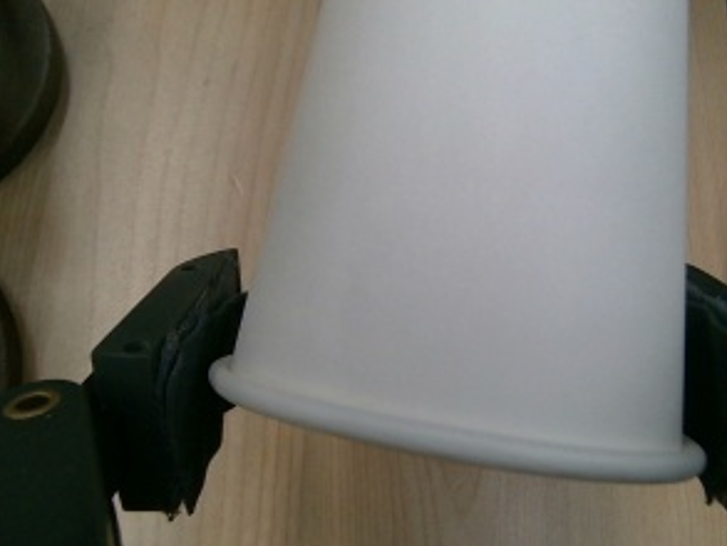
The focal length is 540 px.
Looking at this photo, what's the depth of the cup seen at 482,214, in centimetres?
6.4
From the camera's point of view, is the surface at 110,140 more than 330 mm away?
No
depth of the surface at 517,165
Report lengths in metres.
0.064
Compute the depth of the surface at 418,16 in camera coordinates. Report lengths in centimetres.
7.0
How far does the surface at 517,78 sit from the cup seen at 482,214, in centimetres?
1.8
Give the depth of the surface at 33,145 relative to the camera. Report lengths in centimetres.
17.5
